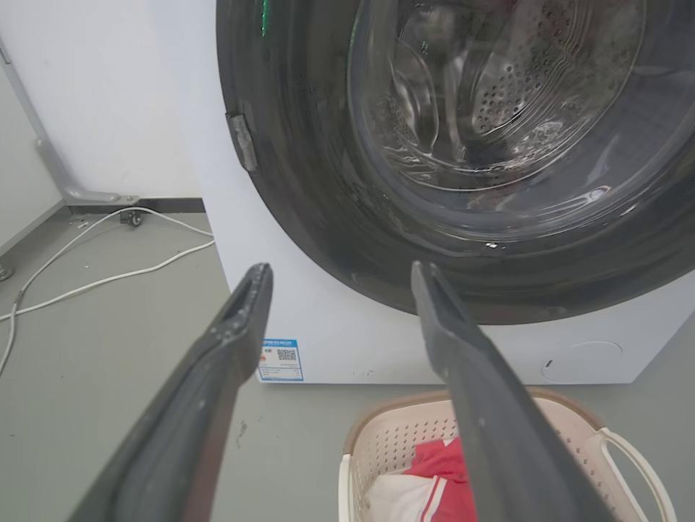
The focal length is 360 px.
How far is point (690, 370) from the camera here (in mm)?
607

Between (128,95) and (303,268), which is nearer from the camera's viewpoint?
(303,268)

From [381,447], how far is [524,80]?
1.476 ft

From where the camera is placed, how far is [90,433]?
0.585 m

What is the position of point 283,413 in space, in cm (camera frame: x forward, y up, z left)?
(59.6, -25.3, 10.6)

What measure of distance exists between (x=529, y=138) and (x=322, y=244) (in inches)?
9.89

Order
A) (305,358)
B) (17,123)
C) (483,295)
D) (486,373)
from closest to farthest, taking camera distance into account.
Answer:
(486,373)
(483,295)
(305,358)
(17,123)

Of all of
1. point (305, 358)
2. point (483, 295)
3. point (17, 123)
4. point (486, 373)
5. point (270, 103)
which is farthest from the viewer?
point (17, 123)

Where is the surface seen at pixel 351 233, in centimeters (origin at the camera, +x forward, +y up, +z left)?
(36.5, 2.8, -0.4)

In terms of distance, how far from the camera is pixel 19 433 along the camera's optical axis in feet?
1.916

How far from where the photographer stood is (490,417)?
0.203 ft

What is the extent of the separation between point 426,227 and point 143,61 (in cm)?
83.5

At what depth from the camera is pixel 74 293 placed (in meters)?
0.861

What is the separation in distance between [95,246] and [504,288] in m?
1.093

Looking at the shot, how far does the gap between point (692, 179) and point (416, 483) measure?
0.436 metres

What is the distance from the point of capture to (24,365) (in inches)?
27.44

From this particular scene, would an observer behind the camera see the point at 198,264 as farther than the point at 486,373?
Yes

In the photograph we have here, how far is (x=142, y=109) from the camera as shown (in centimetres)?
89.3

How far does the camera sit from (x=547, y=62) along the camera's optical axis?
330mm

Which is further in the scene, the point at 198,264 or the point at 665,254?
the point at 198,264

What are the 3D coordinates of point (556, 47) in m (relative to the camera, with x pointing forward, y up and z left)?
(0.319, 0.201, -0.196)

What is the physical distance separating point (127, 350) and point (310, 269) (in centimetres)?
51.8

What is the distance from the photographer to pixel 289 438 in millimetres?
563
